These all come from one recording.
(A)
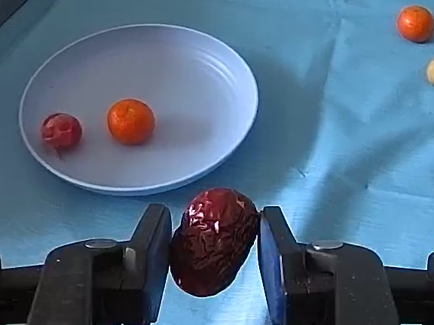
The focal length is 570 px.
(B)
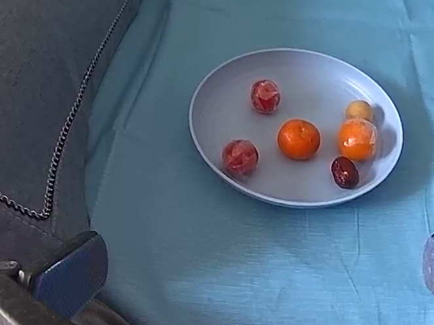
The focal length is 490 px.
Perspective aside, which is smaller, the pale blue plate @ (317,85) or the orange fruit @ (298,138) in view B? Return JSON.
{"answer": "orange fruit"}
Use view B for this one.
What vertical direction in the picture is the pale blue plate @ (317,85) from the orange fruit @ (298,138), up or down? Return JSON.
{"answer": "up"}
